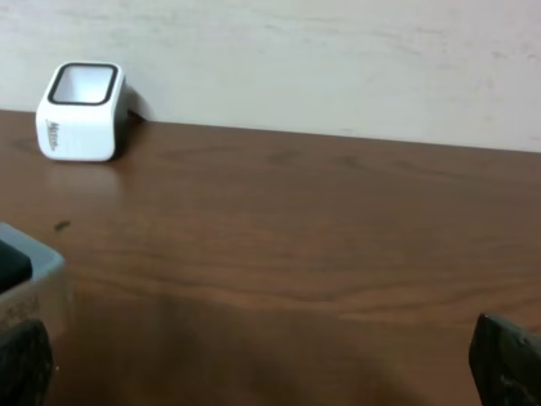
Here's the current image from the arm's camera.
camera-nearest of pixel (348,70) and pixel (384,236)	pixel (384,236)
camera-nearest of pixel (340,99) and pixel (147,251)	pixel (147,251)
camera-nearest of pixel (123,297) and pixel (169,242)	pixel (123,297)
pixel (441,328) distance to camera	31.8cm
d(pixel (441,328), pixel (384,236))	11.2cm
